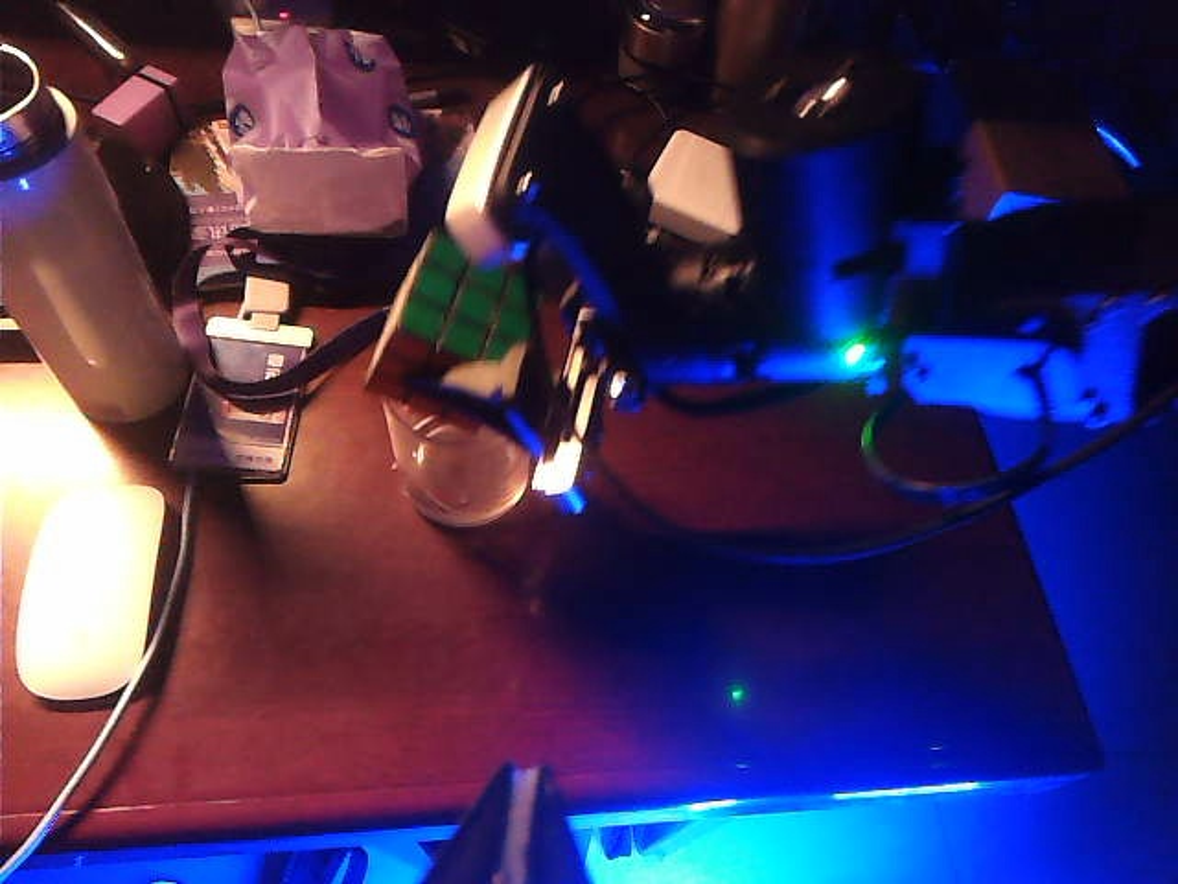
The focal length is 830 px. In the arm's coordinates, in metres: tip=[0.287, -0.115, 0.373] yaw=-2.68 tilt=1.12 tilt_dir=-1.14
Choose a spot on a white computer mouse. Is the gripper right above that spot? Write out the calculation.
White computer mouse: at (83, 612)
Going straight down, the gripper lands: below the image
Gap right in the image ≈ -0.222 m
Gap up in the image ≈ 0.140 m
Image right, in the arm's axes = (cos(yaw), sin(yaw)) = (cos(-2.68), sin(-2.68)) = (-0.895, -0.445)
Image up, in the arm's axes = (-sin(yaw), cos(yaw)) = (0.445, -0.895)
Move = gap right · image right + gap up · image up = -0.222 · (-0.895, -0.445) + 0.140 · (0.445, -0.895) = (0.261, -0.027) m
New position = tip + move = (0.287, -0.115) + (0.261, -0.027) = (0.548, -0.142) m
Distance to move = √(0.261² + (-0.027)²) = 0.262 m
Lined up (within 0.02 m)? 0.262 ≥ 0.02, so no
